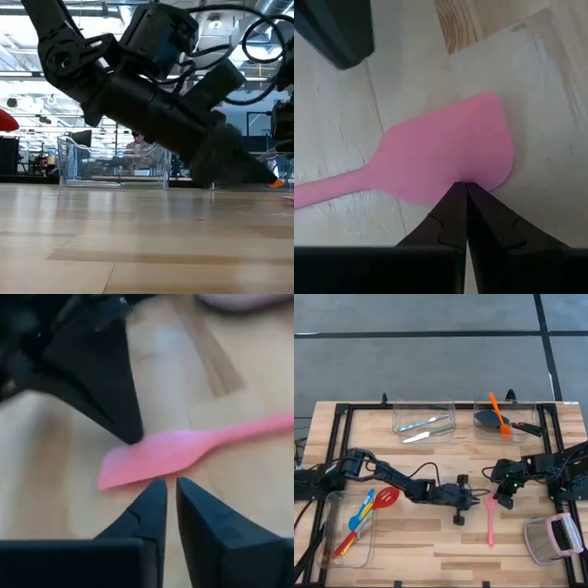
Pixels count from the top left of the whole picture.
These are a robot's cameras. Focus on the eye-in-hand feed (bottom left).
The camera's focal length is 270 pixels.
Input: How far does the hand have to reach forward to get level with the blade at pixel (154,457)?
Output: It's 4.9 centimeters.
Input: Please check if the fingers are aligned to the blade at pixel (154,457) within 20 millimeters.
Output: Yes
